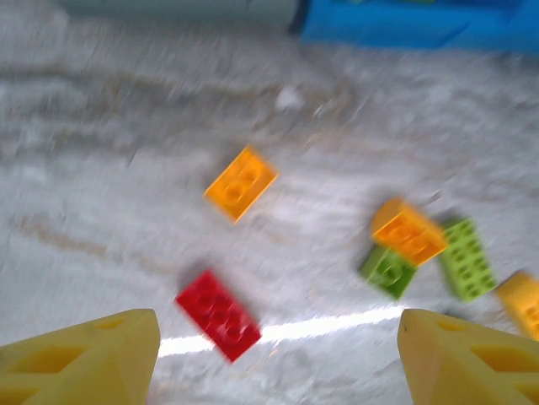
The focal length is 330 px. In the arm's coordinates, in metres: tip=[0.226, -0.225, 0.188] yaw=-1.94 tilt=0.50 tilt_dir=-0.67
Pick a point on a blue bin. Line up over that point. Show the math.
Blue bin: at (482, 24)
Spot straight below the gripper: (244, 253)
Gap right in the image ≈ 0.161 m
Gap up in the image ≈ 0.160 m
Image right, in the arm's axes = (cos(yaw), sin(yaw)) = (cos(-1.94), sin(-1.94)) = (-0.361, -0.933)
Image up, in the arm's axes = (-sin(yaw), cos(yaw)) = (0.933, -0.361)
Move = gap right × image right + gap up × image up = 0.161 × (-0.361, -0.933) + 0.160 × (0.933, -0.361) = (0.091, -0.208) m
Target = tip + move = (0.226, -0.225) + (0.091, -0.208) = (0.317, -0.433) m
Length of the move = √(0.091² + (-0.208)²) = 0.227 m
Lined up already (within 0.02 m)? 0.227 ≥ 0.02, so no
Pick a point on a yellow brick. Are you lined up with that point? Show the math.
Yellow brick: at (399, 227)
Spot straight below the gripper: (244, 253)
Gap right in the image ≈ 0.117 m
Gap up in the image ≈ 0.019 m
Image right, in the arm's axes = (cos(yaw), sin(yaw)) = (cos(-1.94), sin(-1.94)) = (-0.361, -0.933)
Image up, in the arm's axes = (-sin(yaw), cos(yaw)) = (0.933, -0.361)
Move = gap right × image right + gap up × image up = 0.117 × (-0.361, -0.933) + 0.019 × (0.933, -0.361) = (-0.025, -0.116) m
Target = tip + move = (0.226, -0.225) + (-0.025, -0.116) = (0.201, -0.341) m
Length of the move = √((-0.025)² + (-0.116)²) = 0.119 m
Lined up (within 0.02 m)? 0.119 ≥ 0.02, so no
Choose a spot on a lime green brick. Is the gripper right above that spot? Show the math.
Lime green brick: at (465, 261)
Spot straight below the gripper: (244, 253)
Gap right in the image ≈ 0.178 m
Gap up in the image ≈ -0.009 m
Image right, in the arm's axes = (cos(yaw), sin(yaw)) = (cos(-1.94), sin(-1.94)) = (-0.361, -0.933)
Image up, in the arm's axes = (-sin(yaw), cos(yaw)) = (0.933, -0.361)
Move = gap right × image right + gap up × image up = 0.178 × (-0.361, -0.933) + (-0.009) × (0.933, -0.361) = (-0.073, -0.163) m
Target = tip + move = (0.226, -0.225) + (-0.073, -0.163) = (0.153, -0.388) m
Length of the move = √((-0.073)² + (-0.163)²) = 0.179 m
Lined up (within 0.02 m)? 0.179 ≥ 0.02, so no
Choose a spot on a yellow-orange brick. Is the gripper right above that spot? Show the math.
Yellow-orange brick: at (517, 291)
Spot straight below the gripper: (244, 253)
Gap right in the image ≈ 0.236 m
Gap up in the image ≈ -0.039 m
Image right, in the arm's axes = (cos(yaw), sin(yaw)) = (cos(-1.94), sin(-1.94)) = (-0.361, -0.933)
Image up, in the arm's axes = (-sin(yaw), cos(yaw)) = (0.933, -0.361)
Move = gap right × image right + gap up × image up = 0.236 × (-0.361, -0.933) + (-0.039) × (0.933, -0.361) = (-0.122, -0.206) m
Target = tip + move = (0.226, -0.225) + (-0.122, -0.206) = (0.104, -0.431) m
Length of the move = √((-0.122)² + (-0.206)²) = 0.239 m
Lined up (within 0.02 m)? 0.239 ≥ 0.02, so no
